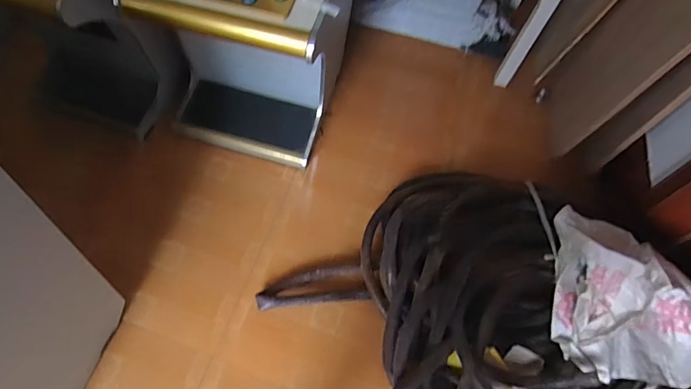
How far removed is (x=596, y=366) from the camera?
1.228 m

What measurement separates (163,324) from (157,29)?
3.213 ft

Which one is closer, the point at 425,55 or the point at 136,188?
the point at 136,188

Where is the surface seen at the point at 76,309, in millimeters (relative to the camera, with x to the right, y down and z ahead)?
(-622, 266, 942)

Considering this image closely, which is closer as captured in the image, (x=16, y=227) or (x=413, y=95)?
(x=16, y=227)

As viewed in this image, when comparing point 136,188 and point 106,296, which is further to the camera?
point 136,188

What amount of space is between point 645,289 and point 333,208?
0.911m

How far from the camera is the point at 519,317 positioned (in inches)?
54.25

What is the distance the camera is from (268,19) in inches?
41.45

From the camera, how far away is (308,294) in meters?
1.333

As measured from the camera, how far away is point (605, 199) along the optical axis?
1.504 meters

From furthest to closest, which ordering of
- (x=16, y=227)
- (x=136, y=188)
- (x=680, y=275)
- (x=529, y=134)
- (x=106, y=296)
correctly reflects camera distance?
(x=529, y=134), (x=136, y=188), (x=680, y=275), (x=106, y=296), (x=16, y=227)

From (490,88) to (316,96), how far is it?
0.820m

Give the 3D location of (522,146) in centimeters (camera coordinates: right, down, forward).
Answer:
(68.1, -19.5, 175.7)

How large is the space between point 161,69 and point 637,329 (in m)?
1.680

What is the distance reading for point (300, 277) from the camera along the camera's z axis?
4.454 ft

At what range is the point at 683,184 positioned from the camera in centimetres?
132.1

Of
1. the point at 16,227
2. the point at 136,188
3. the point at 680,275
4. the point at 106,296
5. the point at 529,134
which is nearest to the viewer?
the point at 16,227

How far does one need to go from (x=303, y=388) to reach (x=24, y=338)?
27.79 inches

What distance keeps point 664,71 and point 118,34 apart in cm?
179.5

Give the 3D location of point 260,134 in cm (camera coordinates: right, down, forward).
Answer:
(-33.3, -23.2, 161.3)

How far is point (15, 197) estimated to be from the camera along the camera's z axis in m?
0.691

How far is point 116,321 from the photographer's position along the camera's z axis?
3.772 feet
